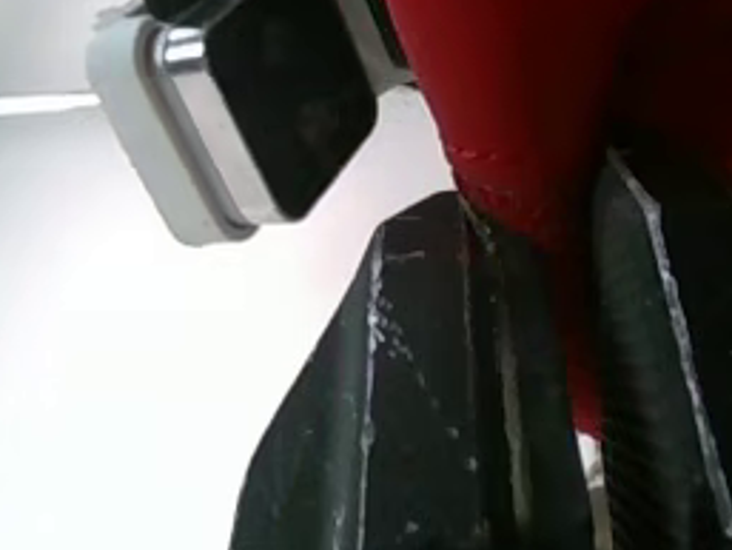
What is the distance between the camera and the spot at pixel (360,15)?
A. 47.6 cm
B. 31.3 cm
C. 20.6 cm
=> C. 20.6 cm
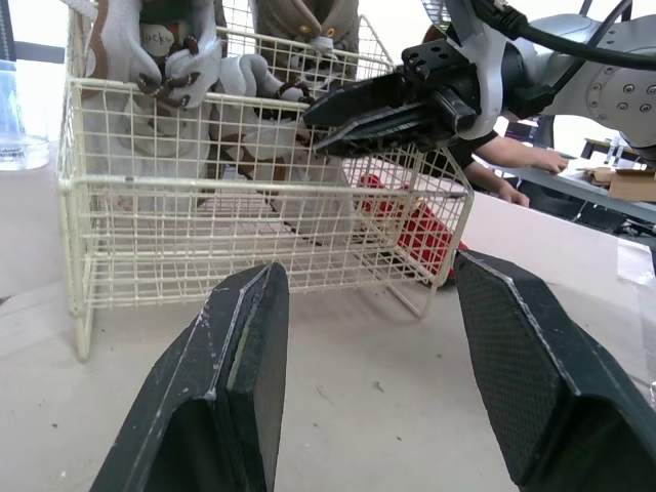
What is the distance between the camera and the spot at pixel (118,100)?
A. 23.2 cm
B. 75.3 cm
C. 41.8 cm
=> A. 23.2 cm
